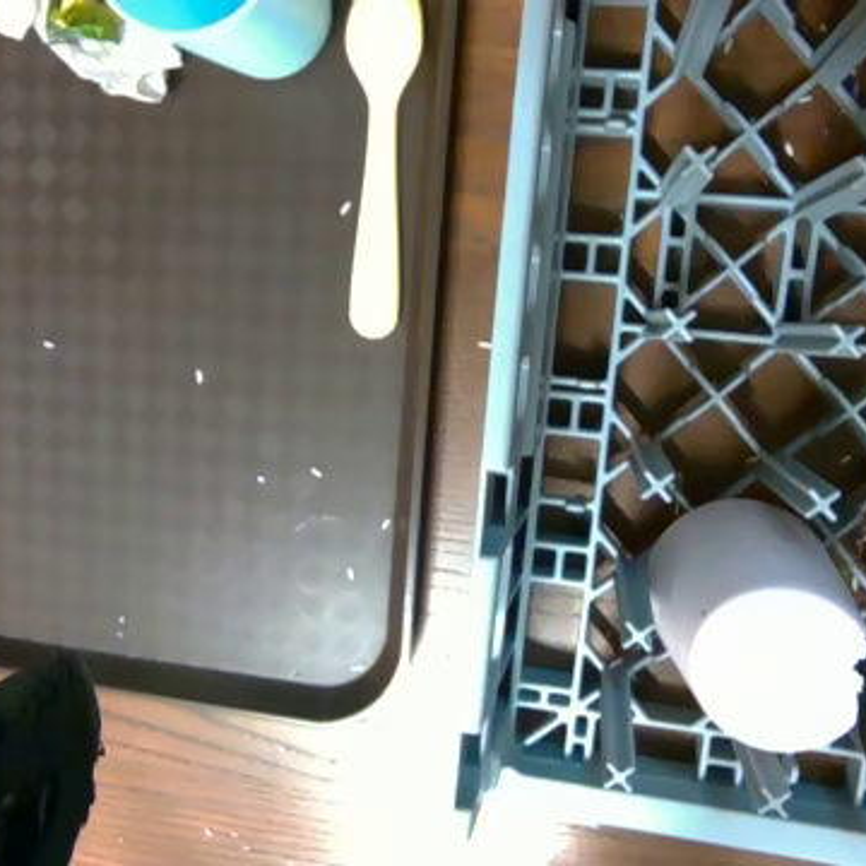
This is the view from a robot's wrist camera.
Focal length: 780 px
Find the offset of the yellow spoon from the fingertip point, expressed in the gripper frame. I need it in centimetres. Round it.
Left 3cm; up 8cm; forward 30cm.
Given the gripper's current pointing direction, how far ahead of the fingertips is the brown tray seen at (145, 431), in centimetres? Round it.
About 28cm.
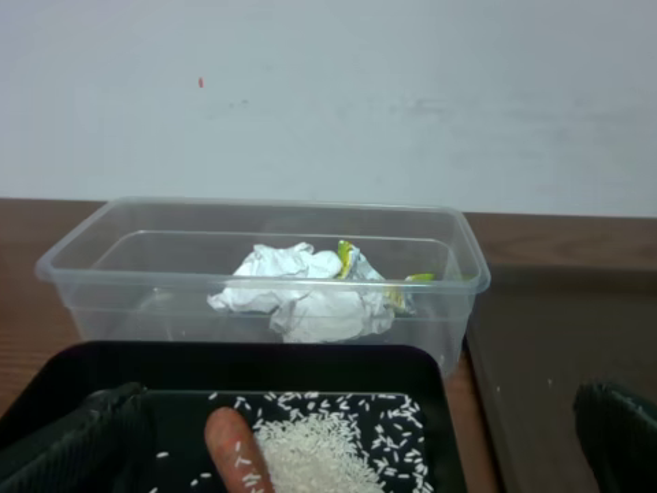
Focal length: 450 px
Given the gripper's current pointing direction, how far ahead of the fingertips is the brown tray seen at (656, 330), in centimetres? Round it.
About 27cm.
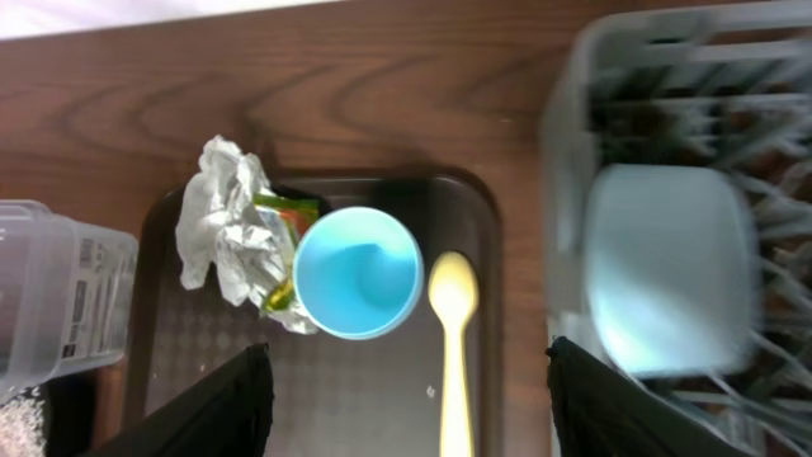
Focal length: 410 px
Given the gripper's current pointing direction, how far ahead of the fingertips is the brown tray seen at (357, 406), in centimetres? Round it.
About 15cm.
